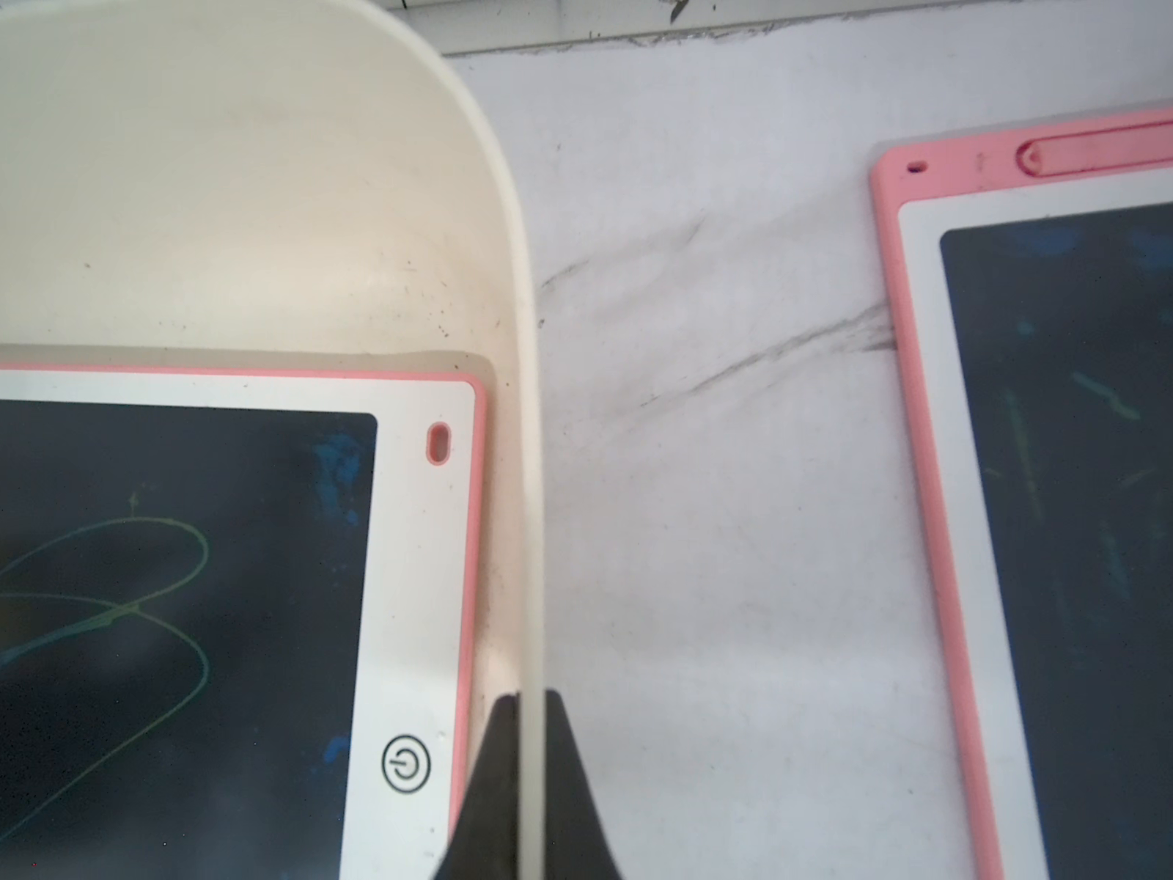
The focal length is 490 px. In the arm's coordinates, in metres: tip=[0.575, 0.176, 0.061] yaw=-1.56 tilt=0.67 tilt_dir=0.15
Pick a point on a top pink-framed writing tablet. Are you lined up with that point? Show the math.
Top pink-framed writing tablet: at (1067, 240)
Spot straight below the gripper: (530, 720)
Offset right in the picture ≈ 0.128 m
Offset up in the picture ≈ 0.100 m
Picture right, in the arm's axes = (cos(yaw), sin(yaw)) = (cos(-1.56), sin(-1.56)) = (0.011, -1.000)
Picture up, in the arm's axes = (-sin(yaw), cos(yaw)) = (1.000, 0.011)
Move = offset right × picture right + offset up × picture up = 0.128 × (0.011, -1.000) + 0.100 × (1.000, 0.011) = (0.101, -0.127) m
Target = tip + move = (0.575, 0.176) + (0.101, -0.127) = (0.676, 0.049) m
Distance to move = √(0.101² + (-0.127)²) = 0.162 m
Lined up (within 0.02 m)? 0.162 ≥ 0.02, so no
